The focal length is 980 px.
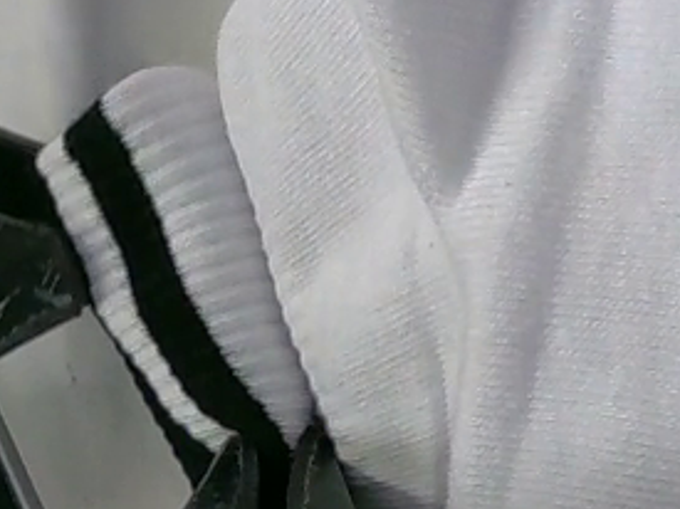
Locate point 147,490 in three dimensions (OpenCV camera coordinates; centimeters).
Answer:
(-4.9, 6.0, 24.4)

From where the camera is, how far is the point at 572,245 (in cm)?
9.9

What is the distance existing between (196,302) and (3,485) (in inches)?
11.52

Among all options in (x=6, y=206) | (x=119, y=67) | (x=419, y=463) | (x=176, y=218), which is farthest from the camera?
(x=119, y=67)

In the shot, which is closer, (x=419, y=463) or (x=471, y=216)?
(x=471, y=216)

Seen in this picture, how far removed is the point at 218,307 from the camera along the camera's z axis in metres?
0.15

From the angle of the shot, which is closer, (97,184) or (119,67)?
(97,184)

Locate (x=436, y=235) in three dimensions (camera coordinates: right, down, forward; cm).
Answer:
(1.1, -0.2, 11.7)

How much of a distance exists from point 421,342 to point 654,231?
38mm

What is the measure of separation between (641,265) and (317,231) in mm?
54

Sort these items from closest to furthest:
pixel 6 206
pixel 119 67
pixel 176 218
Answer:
pixel 176 218
pixel 6 206
pixel 119 67

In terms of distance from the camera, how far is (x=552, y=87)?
0.10 meters

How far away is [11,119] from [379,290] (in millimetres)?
222

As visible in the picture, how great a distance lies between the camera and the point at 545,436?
10.3 cm

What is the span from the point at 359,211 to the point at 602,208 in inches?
1.59

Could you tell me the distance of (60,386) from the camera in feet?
1.01

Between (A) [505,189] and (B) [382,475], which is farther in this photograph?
(B) [382,475]

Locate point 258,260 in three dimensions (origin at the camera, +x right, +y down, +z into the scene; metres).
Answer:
(-0.012, 0.001, 0.148)

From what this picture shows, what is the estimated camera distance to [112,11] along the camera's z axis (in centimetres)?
21.6

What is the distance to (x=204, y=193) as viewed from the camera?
0.489ft

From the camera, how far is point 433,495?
0.414ft

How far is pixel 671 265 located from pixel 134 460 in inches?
7.44

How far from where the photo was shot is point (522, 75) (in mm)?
103
